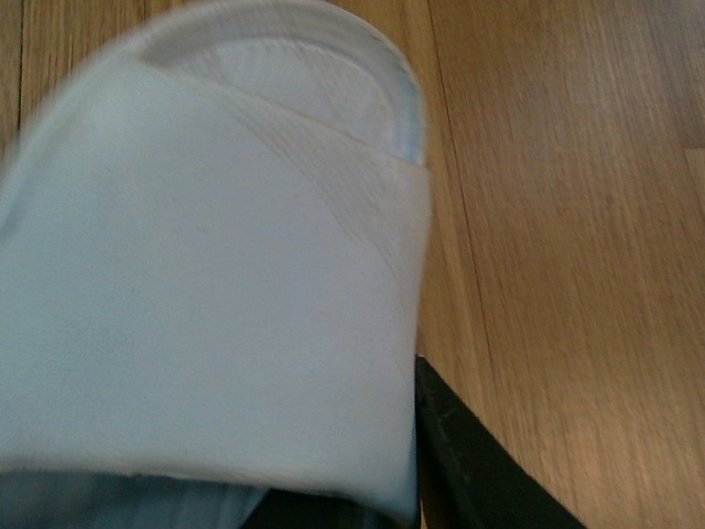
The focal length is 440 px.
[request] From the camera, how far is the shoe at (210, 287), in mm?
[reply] 70
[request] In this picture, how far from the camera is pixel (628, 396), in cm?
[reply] 16.3
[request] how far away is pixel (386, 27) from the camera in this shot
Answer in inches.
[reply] 6.5
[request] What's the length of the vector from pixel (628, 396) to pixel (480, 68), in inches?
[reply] 5.6
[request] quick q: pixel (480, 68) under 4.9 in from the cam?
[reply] no
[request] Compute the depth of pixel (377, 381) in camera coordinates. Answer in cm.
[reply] 7.4
